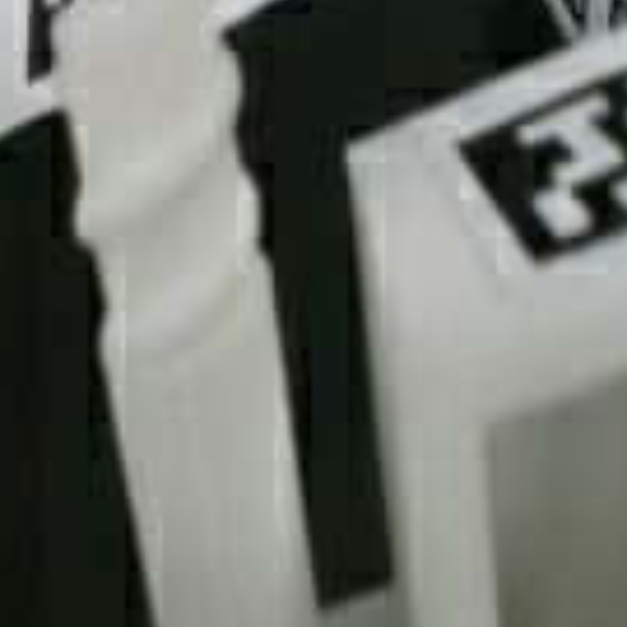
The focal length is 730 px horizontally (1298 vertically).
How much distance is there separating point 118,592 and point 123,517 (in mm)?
11

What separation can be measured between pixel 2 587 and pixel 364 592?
3.43 inches

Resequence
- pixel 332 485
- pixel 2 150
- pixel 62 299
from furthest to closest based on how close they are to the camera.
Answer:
pixel 2 150
pixel 62 299
pixel 332 485

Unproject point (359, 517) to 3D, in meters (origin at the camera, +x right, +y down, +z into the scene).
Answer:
(0.010, 0.026, 0.165)

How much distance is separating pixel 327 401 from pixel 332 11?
8.4cm

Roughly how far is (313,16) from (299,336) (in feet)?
0.235

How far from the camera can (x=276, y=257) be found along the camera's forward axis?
0.646ft

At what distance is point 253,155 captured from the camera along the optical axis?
0.698 ft

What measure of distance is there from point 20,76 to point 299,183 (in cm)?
10.7

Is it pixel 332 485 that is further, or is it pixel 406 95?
pixel 406 95

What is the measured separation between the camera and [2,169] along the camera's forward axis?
0.229m

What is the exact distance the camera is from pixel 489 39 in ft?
0.707

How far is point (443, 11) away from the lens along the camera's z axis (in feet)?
0.730

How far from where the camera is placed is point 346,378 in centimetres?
17.9

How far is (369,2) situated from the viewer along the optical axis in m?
0.230

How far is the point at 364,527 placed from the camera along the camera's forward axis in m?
0.164

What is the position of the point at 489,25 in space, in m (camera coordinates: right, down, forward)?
(0.050, -0.046, 0.217)

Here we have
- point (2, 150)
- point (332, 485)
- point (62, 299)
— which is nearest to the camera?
point (332, 485)

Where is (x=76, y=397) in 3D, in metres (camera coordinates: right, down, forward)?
(-0.063, 0.012, 0.190)

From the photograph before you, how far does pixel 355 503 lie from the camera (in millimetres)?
166

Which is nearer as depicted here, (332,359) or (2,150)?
(332,359)

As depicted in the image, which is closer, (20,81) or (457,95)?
(457,95)
